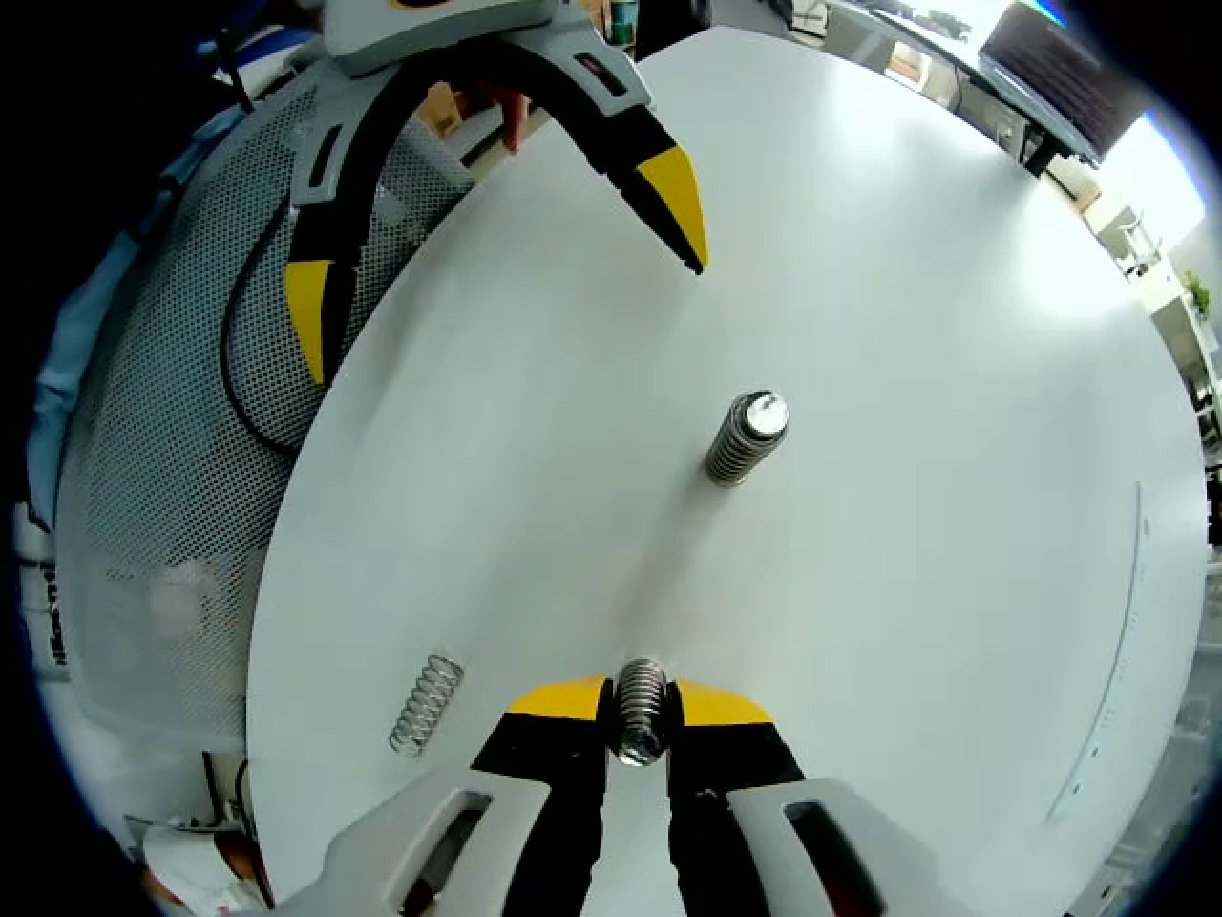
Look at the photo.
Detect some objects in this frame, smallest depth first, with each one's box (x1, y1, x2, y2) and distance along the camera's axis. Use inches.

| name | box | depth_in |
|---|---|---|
| silver coil spring | [615, 659, 666, 766] | 4.1 |
| silver coil spring | [705, 392, 787, 487] | 4.3 |
| silver coil spring | [388, 653, 464, 757] | 5.5 |

